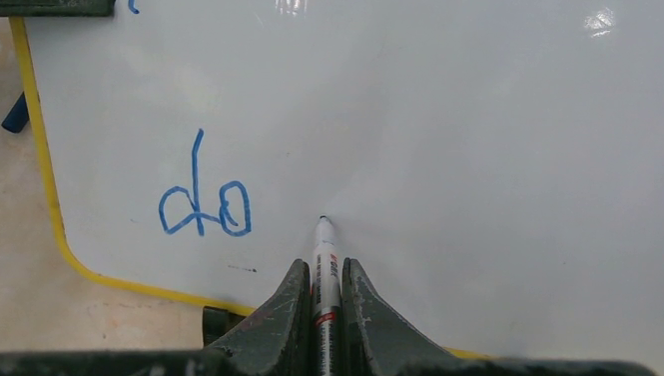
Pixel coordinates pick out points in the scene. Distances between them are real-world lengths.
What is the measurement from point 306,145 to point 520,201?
95mm

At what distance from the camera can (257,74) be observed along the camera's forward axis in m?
0.182

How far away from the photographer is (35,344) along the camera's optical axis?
25.1cm

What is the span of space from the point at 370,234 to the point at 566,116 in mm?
94

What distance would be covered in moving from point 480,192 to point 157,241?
161mm

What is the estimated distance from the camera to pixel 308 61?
0.176 meters

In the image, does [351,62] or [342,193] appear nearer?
[351,62]

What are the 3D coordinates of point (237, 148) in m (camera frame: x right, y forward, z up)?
(-0.042, 0.196, 0.018)

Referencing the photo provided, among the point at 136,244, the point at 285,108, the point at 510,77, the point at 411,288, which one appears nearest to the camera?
the point at 510,77

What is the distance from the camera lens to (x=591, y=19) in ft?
0.496

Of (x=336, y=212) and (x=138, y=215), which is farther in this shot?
(x=138, y=215)

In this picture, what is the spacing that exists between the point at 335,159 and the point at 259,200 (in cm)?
4.3

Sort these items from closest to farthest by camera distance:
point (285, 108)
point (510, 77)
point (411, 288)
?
point (510, 77), point (285, 108), point (411, 288)

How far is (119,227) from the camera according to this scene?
0.225 m

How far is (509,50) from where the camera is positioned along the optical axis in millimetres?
160

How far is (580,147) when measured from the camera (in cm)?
16.8

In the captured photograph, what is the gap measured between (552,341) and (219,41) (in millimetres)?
206

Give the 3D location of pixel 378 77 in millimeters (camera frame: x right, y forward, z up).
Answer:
(19, 173, 44)

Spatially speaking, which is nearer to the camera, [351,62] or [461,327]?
[351,62]

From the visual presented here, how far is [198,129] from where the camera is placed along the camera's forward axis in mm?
196

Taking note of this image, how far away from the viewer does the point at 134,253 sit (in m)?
0.230

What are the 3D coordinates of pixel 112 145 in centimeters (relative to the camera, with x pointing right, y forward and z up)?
(-10.4, 20.7, 2.0)

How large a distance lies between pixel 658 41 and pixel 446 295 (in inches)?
5.17
